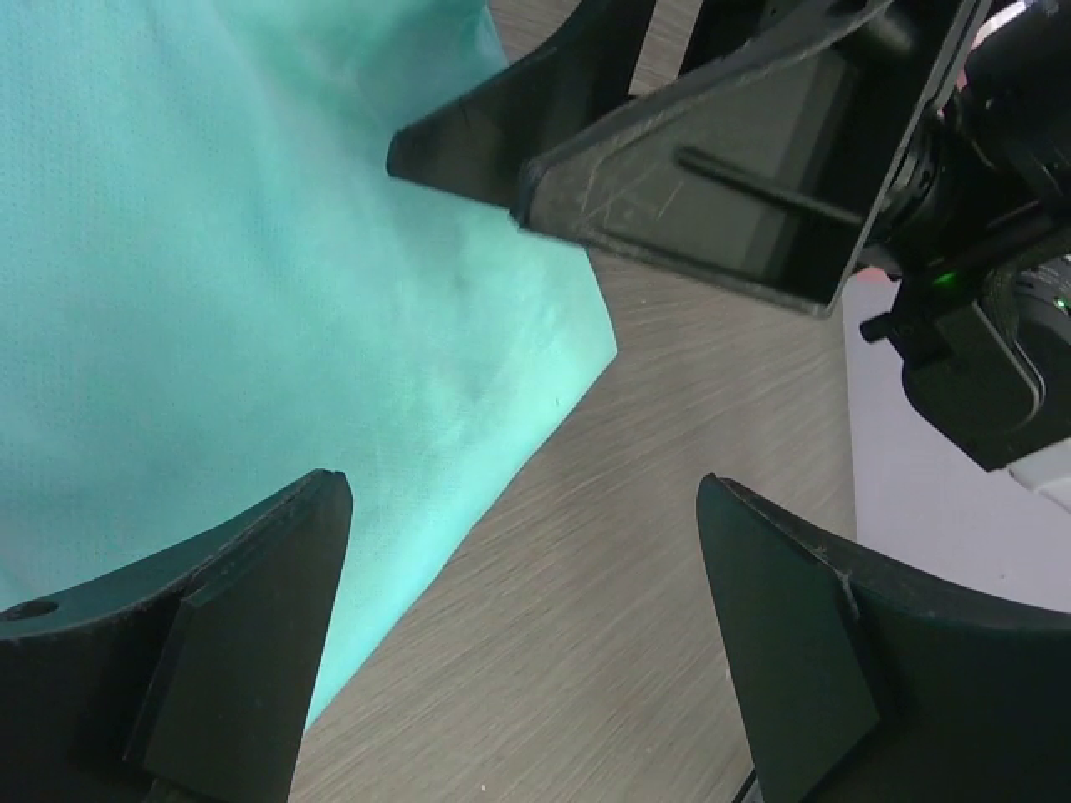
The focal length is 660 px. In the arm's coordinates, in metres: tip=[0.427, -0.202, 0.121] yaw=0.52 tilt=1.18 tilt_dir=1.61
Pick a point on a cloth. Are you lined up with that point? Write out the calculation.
Cloth: pixel (240, 310)
Going straight down, the gripper lands at: (359, 480)
Error right in the picture ≈ -0.035 m
Error up in the picture ≈ 0.045 m
Picture right, in the arm's axes = (cos(yaw), sin(yaw)) = (cos(0.52), sin(0.52)) = (0.868, 0.497)
Picture up, in the arm's axes = (-sin(yaw), cos(yaw)) = (-0.497, 0.868)
Move = error right × picture right + error up × picture up = -0.035 × (0.868, 0.497) + 0.045 × (-0.497, 0.868) = (-0.053, 0.022) m
New position = tip + move = (0.427, -0.202) + (-0.053, 0.022) = (0.374, -0.180) m
Length of the move = √((-0.053)² + 0.022²) = 0.057 m
Lined up (within 0.02 m)? 0.057 ≥ 0.02, so no
